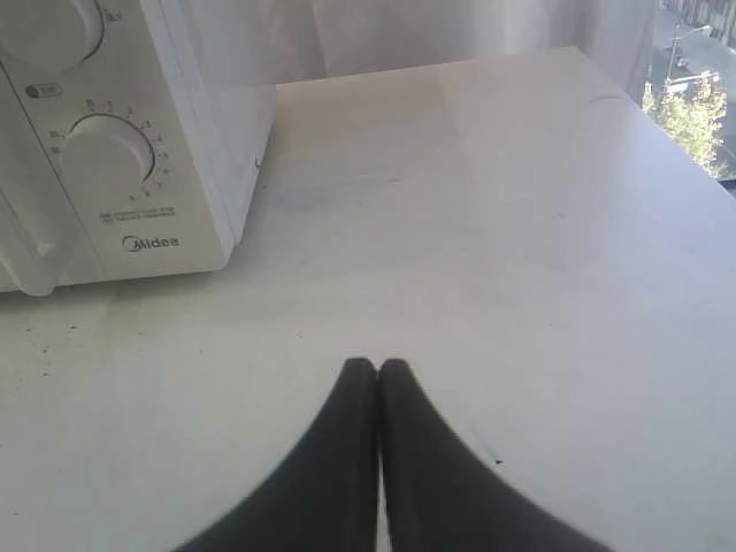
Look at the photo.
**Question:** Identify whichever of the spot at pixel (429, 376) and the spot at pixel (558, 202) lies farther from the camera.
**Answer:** That's the spot at pixel (558, 202).

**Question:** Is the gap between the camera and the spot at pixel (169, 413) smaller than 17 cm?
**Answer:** Nope.

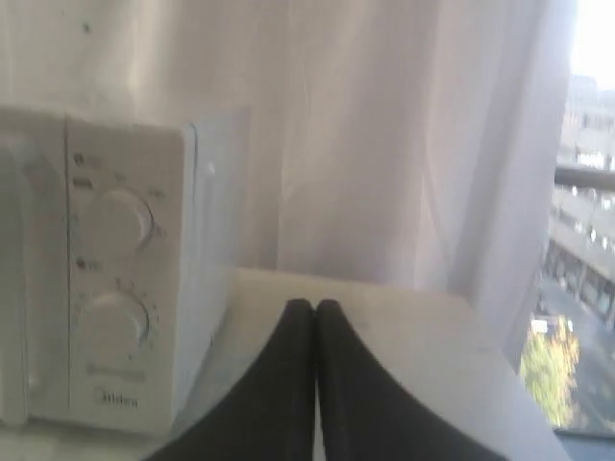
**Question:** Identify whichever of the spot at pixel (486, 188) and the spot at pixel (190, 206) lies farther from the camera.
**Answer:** That's the spot at pixel (486, 188).

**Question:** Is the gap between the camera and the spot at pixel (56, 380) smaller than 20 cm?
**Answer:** Nope.

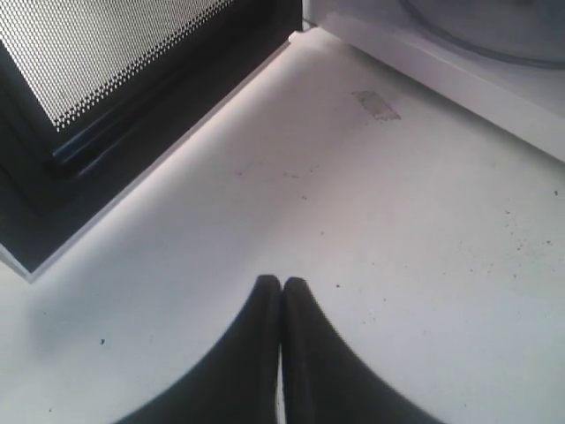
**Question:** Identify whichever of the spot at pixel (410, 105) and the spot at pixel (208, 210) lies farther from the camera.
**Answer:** That's the spot at pixel (410, 105).

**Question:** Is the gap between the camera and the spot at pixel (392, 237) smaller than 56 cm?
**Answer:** Yep.

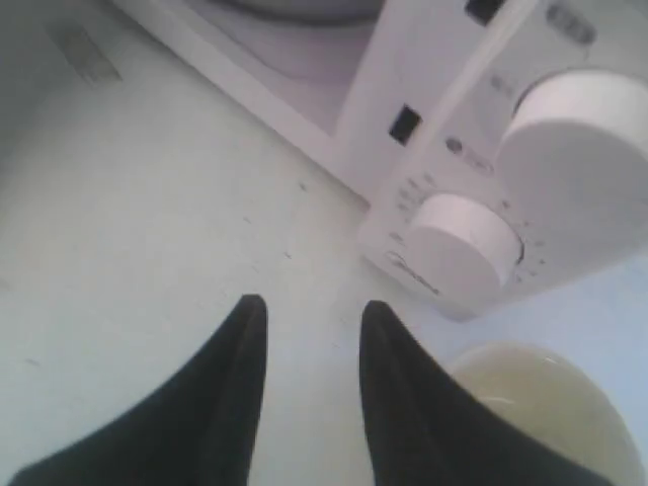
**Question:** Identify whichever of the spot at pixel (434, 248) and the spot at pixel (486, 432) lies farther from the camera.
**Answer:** That's the spot at pixel (434, 248).

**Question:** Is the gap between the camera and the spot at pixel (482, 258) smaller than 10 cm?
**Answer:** Nope.

